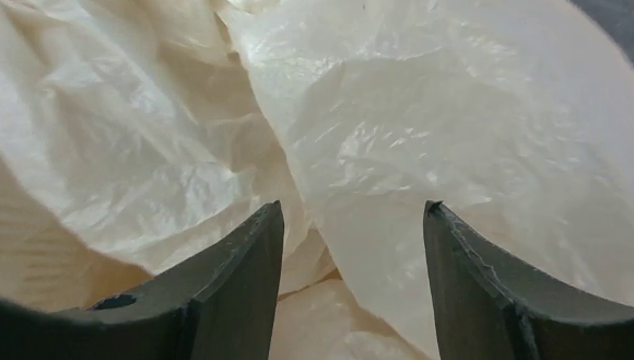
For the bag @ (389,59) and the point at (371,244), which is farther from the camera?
The point at (371,244).
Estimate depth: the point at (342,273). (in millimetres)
171 mm.
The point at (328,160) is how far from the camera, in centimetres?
15.1 cm.
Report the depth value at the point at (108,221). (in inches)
6.8 in.
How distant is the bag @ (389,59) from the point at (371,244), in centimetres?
6.4 cm.
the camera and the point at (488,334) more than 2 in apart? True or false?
True.
